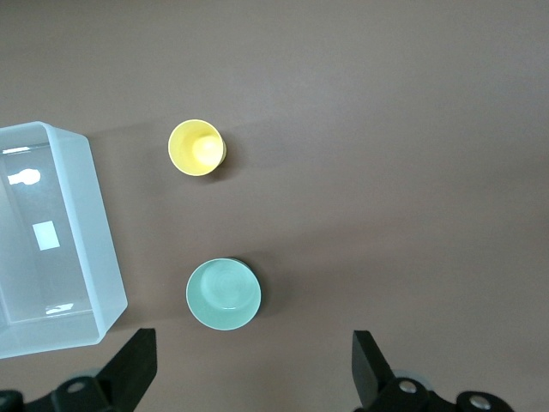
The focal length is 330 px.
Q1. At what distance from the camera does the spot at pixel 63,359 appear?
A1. 23.7 inches

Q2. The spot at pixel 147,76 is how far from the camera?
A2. 20.8 inches

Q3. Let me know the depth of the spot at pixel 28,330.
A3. 22.2 inches

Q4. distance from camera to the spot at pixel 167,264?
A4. 23.1 inches

